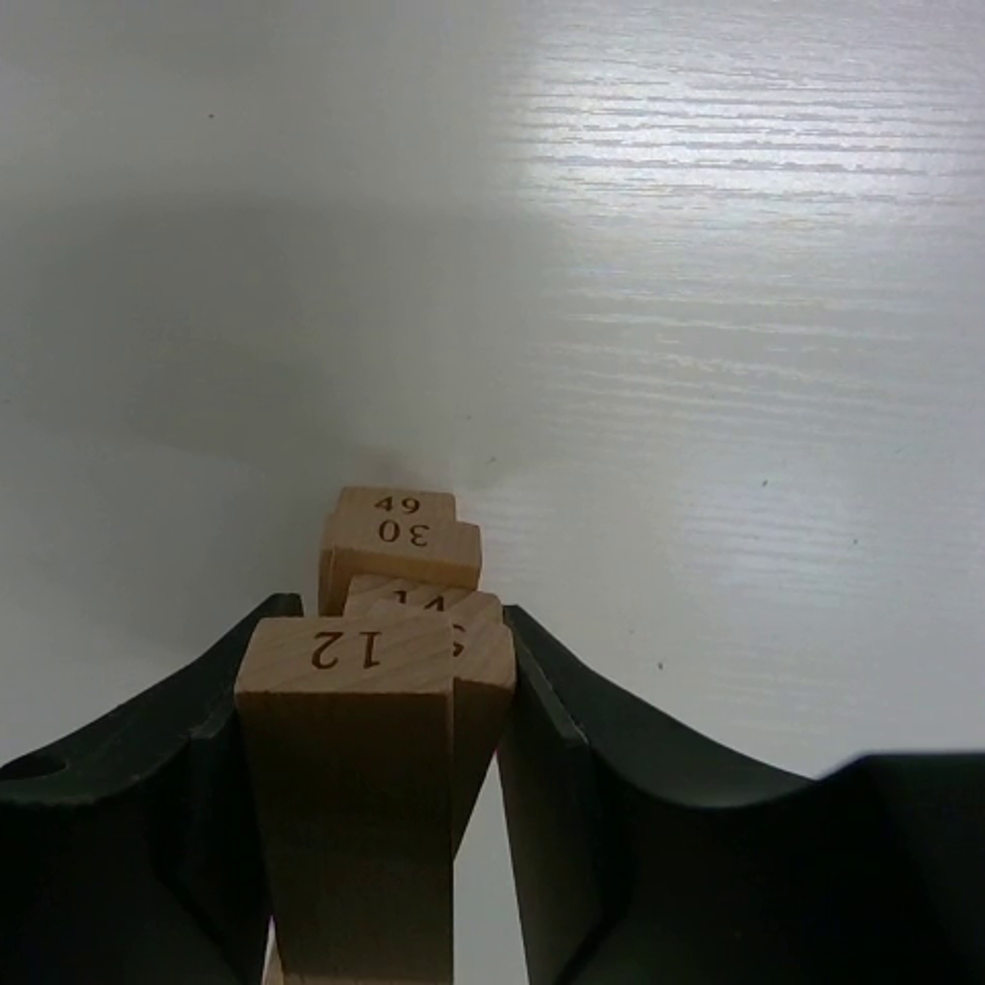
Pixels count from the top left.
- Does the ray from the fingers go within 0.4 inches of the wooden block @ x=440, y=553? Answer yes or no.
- no
